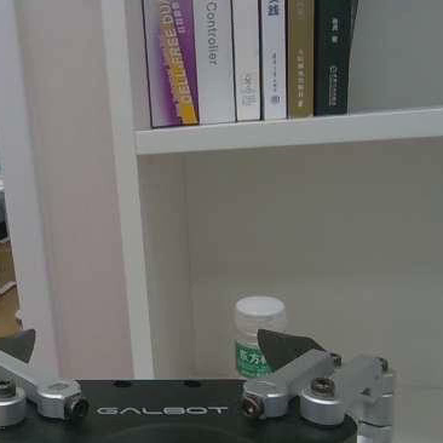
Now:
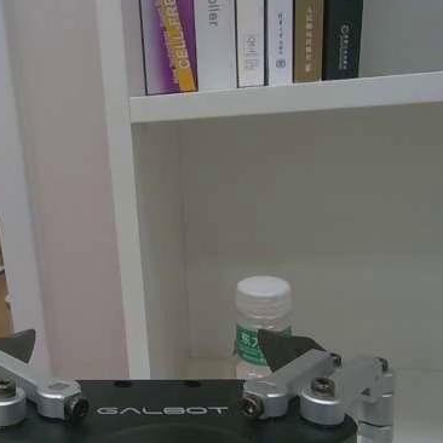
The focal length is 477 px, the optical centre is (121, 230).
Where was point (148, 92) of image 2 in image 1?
[153, 125]
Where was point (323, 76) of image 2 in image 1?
[314, 112]
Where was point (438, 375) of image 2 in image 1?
[436, 392]
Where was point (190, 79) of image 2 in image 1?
[192, 113]
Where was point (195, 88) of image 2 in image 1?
[196, 122]
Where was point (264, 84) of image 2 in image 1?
[260, 118]
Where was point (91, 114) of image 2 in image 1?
[101, 140]
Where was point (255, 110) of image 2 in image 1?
[251, 144]
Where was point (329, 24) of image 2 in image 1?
[319, 64]
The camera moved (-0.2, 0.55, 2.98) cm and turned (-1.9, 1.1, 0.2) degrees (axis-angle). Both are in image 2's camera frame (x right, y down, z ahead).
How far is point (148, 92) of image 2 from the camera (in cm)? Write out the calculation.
Same point in image 1: (153, 125)
Lens distortion: small
Corrected for the turn = (153, 125) rotated by (1.9, -1.1, -0.2) degrees = (144, 108)
Disparity in y = 108 − 92 = 16 px
Pixels from centre = 108 − 230 = -122 px
Depth = (focal length × move down − pixels from centre × move ahead) ÷ disparity = (477 × 0.55 − (-122) × 2.98) ÷ 16 = (262.35 − (-363.56)) ÷ 16 = 625.91 ÷ 16 = 39.1 cm
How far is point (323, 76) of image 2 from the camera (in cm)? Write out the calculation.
Same point in image 1: (314, 112)
Lens distortion: small
Corrected for the turn = (314, 112) rotated by (1.9, -1.1, -0.2) degrees = (305, 95)
Disparity in y = 95 − 76 = 19 px
Pixels from centre = 95 − 230 = -135 px
Depth = (focal length × move down − pixels from centre × move ahead) ÷ disparity = (477 × 0.55 − (-135) × 2.98) ÷ 19 = (262.35 − (-402.3)) ÷ 19 = 664.65 ÷ 19 = 35.0 cm
